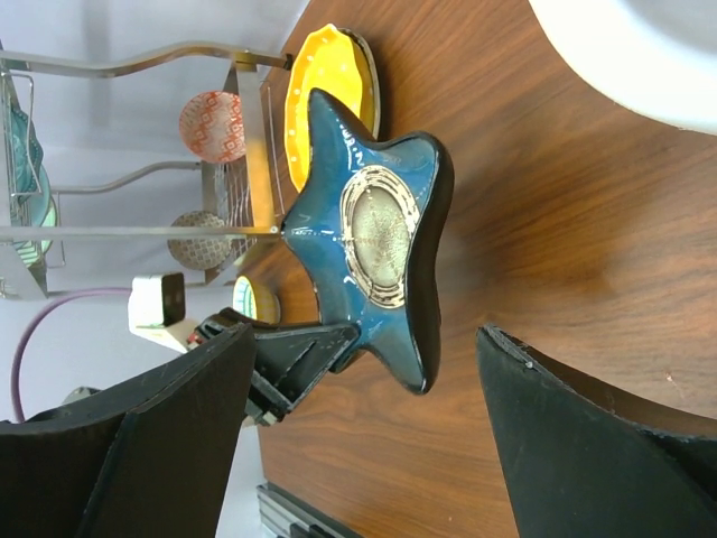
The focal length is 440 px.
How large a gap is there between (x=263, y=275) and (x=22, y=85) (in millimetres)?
427

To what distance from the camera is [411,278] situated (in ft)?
0.82

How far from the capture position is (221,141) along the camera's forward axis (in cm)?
70.8

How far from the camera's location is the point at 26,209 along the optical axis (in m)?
0.48

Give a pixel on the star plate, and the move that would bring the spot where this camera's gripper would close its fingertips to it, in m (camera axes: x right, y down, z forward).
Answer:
[375,242], offset (0.008, -0.043, 0.182)

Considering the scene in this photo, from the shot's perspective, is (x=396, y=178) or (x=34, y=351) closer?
(x=396, y=178)

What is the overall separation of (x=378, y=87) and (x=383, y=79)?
0.03m

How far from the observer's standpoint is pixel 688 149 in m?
0.23

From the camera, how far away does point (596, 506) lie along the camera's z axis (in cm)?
7.0

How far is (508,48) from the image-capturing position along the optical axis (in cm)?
32.2

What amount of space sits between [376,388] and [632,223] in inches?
13.05

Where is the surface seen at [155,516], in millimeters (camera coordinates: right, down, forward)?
(-39, 44, 80)

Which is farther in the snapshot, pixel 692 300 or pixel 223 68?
pixel 223 68

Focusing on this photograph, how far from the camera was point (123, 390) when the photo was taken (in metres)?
0.09

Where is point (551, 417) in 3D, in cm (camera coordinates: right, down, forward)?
(3.7, 2.8, 8.7)

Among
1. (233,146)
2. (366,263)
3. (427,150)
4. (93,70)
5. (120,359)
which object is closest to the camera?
(427,150)

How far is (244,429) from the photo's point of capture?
927mm

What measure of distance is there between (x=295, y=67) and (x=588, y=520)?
56.6 cm
